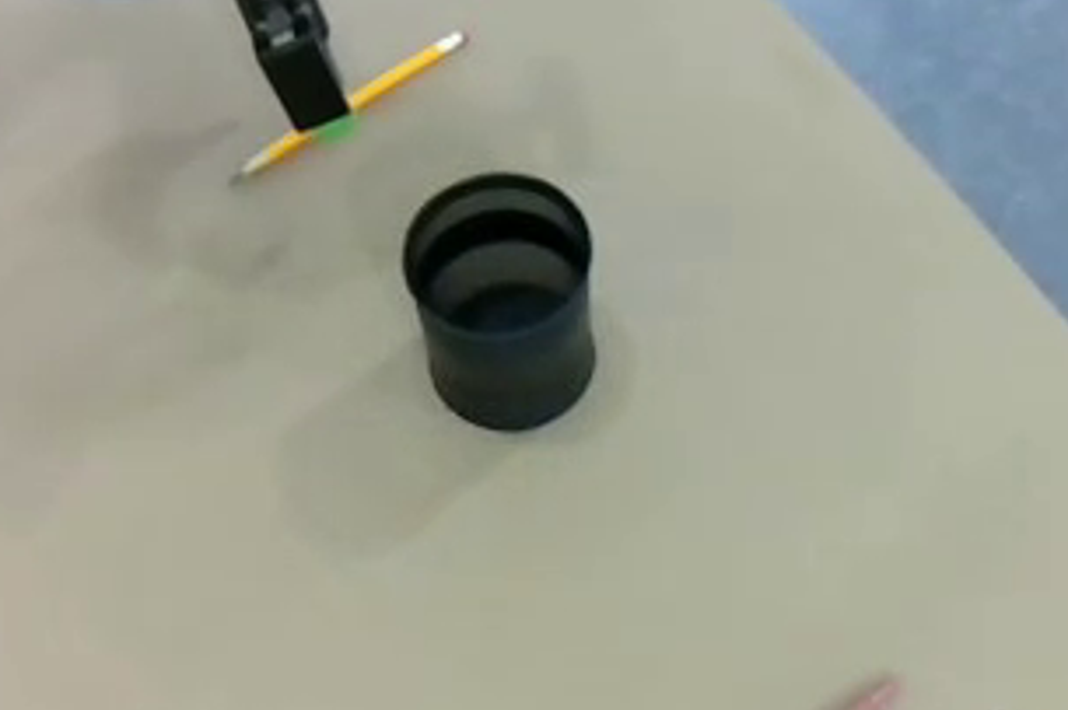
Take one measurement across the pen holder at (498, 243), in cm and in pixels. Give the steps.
True span ≈ 11.8 cm
Edges: (494, 176), (502, 427)
Apparent span = √((502 - 494)² + (427 - 176)²) = 251 px
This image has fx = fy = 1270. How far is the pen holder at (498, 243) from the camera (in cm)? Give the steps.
Depth = focal length · true span / apparent span = 1270 · 11.8 / 251 = 59.7 cm
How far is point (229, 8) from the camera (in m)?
0.72
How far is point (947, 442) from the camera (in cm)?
60.6
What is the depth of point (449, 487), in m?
0.60
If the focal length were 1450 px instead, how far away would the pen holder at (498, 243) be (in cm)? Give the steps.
Depth = focal length · true span / apparent span = 1450 · 11.8 / 251 = 68.2 cm
